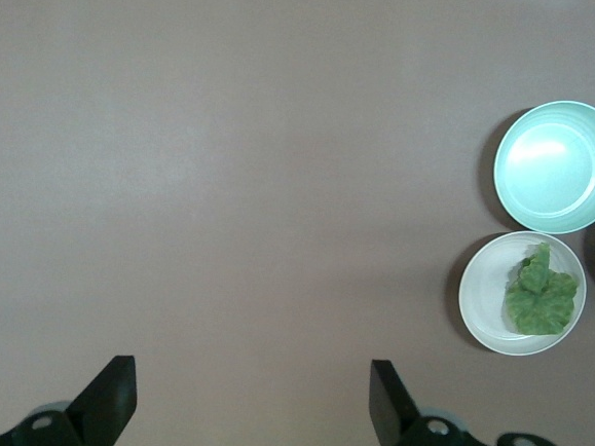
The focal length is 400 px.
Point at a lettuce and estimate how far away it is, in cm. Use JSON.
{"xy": [541, 295], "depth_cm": 62.4}
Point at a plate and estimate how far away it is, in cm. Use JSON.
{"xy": [550, 154], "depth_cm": 60.8}
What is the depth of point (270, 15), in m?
0.59
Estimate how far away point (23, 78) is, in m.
0.59
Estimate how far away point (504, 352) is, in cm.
62.7
